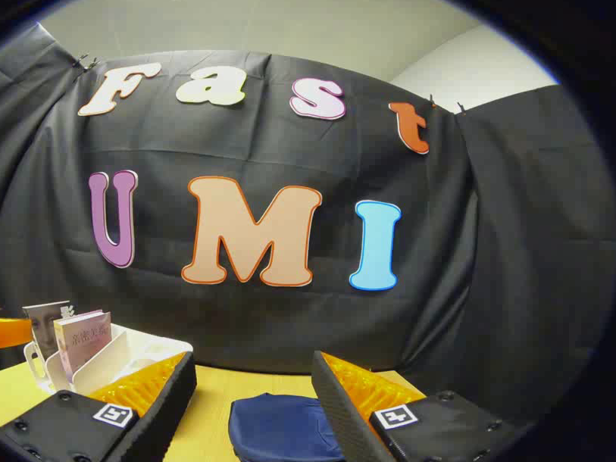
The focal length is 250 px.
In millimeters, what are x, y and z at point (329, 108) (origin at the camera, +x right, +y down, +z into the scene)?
(92, -474, 734)

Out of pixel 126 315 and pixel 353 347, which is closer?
pixel 126 315

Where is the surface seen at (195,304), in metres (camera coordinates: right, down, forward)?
(-0.287, 0.216, 0.548)

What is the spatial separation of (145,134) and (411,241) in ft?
2.992

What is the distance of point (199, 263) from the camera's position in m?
0.548

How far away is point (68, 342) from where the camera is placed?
0.670ft

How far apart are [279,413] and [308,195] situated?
1.982 feet

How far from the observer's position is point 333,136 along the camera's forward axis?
712 millimetres

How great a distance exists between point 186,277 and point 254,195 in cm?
29.8

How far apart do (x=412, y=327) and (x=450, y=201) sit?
0.529 metres

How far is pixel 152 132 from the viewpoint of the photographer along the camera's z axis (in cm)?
56.6

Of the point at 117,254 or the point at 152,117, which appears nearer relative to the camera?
the point at 117,254

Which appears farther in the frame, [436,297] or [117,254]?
[436,297]

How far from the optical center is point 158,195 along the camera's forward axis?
1.808 ft

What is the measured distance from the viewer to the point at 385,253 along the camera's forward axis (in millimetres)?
708

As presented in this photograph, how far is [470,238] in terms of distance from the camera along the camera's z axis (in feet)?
2.600

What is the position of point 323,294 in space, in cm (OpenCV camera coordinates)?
(4.5, 19.4, 64.1)

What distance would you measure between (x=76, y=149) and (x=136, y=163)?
30.7 centimetres

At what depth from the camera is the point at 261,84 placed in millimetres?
685

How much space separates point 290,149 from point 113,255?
0.609 m

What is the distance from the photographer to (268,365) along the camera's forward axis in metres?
0.582
